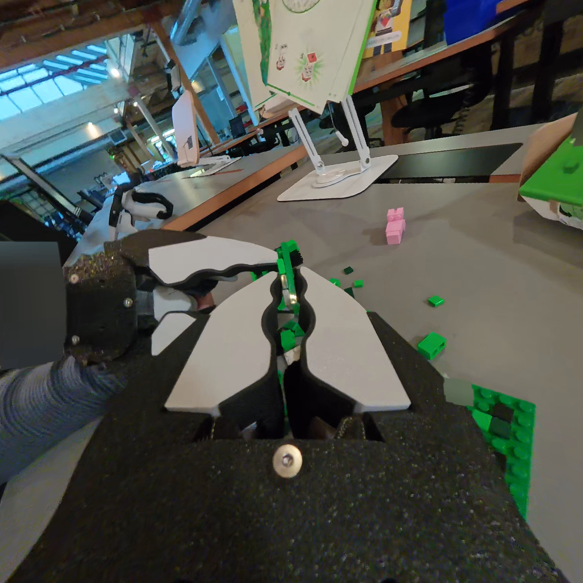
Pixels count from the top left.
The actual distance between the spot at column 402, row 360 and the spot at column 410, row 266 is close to 18.9 centimeters.
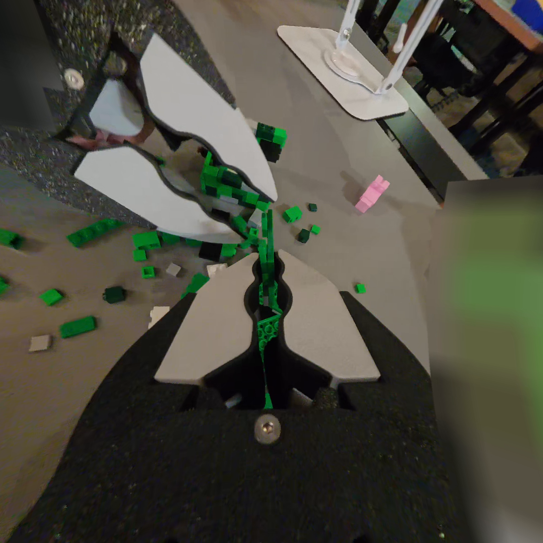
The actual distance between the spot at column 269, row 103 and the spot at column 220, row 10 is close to 20.9 centimeters.
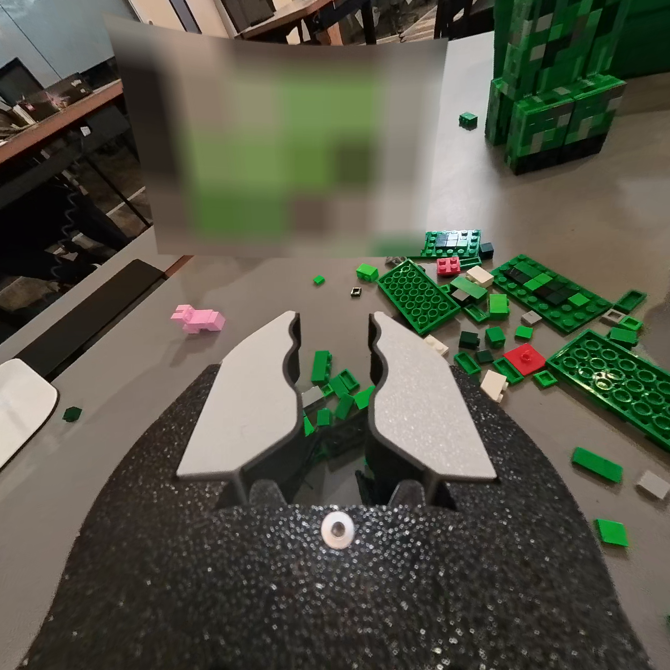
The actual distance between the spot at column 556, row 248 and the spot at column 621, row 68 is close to 26.9 centimeters.
